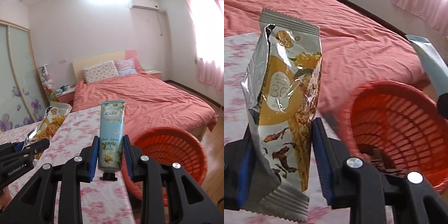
Tell me which of the spot at pixel (x=409, y=115) and the spot at pixel (x=438, y=88) is more distant from the lens. Answer: spot at pixel (x=409, y=115)
which one is more distant the tube at (x=434, y=62) or the spot at pixel (x=335, y=39) Answer: spot at pixel (x=335, y=39)
Tell me: the spot at pixel (x=441, y=87) or the spot at pixel (x=310, y=95), which is nearer the camera? Answer: spot at pixel (x=310, y=95)
Of the spot at pixel (x=258, y=176) and the spot at pixel (x=361, y=96), which one is farther from the camera? Answer: spot at pixel (x=361, y=96)
For the log: distance between the tube at (x=434, y=62) and the spot at pixel (x=438, y=88) (millimetres)? Answer: 22
What's the 3D distance the spot at pixel (x=335, y=39) to the spot at pixel (x=361, y=96) (millimetres)? Answer: 737
